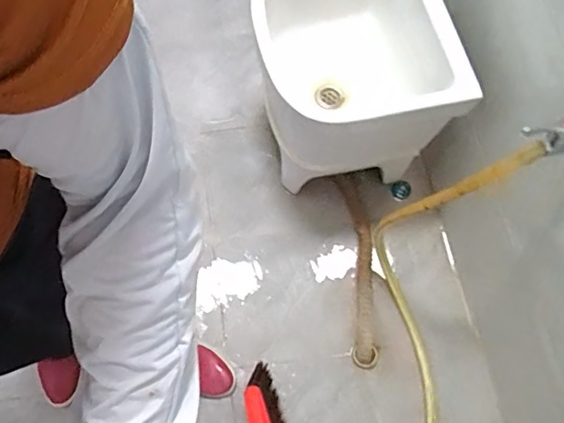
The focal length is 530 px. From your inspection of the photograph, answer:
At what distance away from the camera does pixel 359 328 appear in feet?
4.054

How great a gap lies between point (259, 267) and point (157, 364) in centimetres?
95.4

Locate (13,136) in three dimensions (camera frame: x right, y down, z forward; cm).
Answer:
(-12.2, -3.4, 23.1)

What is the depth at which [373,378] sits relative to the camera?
1.205 metres

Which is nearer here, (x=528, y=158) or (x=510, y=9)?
(x=528, y=158)

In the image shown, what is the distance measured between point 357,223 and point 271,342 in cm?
34.7

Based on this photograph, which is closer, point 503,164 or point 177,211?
point 177,211

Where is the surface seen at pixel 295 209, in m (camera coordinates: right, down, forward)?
(0.030, -0.004, 1.322)

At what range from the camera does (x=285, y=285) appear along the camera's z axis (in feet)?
4.183

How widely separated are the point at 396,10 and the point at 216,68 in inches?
24.27

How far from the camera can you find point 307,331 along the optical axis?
48.74 inches

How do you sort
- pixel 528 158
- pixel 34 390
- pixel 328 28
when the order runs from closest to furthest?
1. pixel 528 158
2. pixel 34 390
3. pixel 328 28

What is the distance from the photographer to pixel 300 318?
1247 mm

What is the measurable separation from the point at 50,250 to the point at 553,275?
0.953 meters

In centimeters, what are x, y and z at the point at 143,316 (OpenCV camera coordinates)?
(-8.6, 6.5, 32.1)

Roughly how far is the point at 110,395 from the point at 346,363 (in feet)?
3.117

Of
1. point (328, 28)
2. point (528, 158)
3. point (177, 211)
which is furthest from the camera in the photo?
point (328, 28)

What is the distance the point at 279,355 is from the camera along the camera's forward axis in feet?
3.995

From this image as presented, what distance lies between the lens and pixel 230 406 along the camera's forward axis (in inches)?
46.16

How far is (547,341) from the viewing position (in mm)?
1178

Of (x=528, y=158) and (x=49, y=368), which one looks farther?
(x=49, y=368)

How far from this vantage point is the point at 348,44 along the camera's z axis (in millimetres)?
1210

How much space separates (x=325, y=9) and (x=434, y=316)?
29.63 inches
